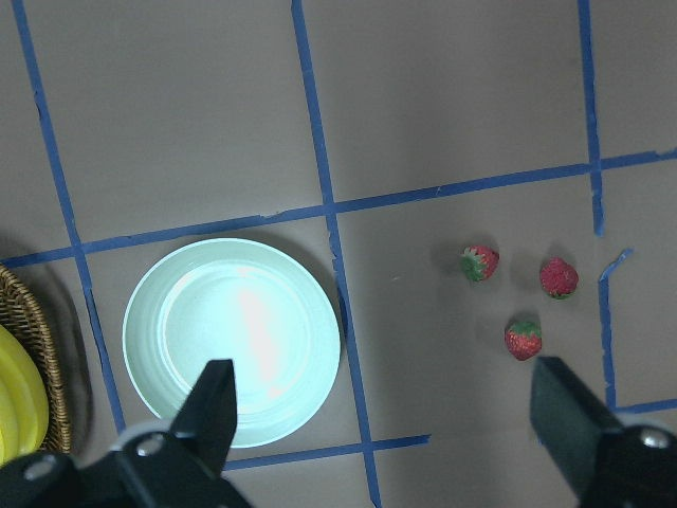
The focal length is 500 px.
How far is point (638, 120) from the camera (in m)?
0.428
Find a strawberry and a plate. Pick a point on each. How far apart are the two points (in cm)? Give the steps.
Strawberry: pixel (523, 336), depth ≈ 44.0 cm
Plate: pixel (234, 298), depth ≈ 46.0 cm
Gap across the image ≈ 26.3 cm
Depth gap = 46.0 − 44.0 = 2.0 cm
Straight-line distance = √(gap across the image² + depth gap²) = √(26.3² + 2.0²) = 26.4 cm
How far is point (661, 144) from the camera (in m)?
0.432
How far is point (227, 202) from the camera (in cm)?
44.9
